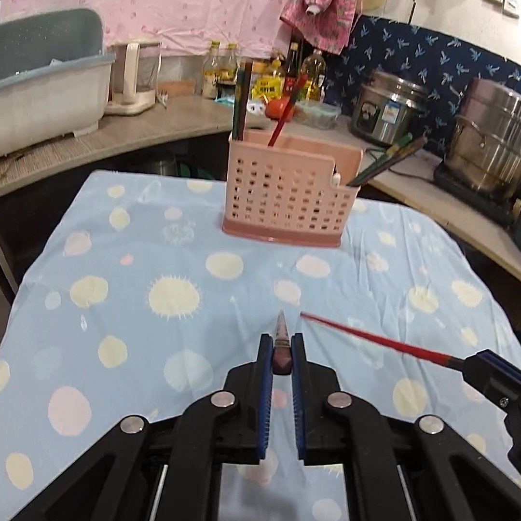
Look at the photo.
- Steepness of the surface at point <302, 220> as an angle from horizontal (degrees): 89
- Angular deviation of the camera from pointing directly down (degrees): 50
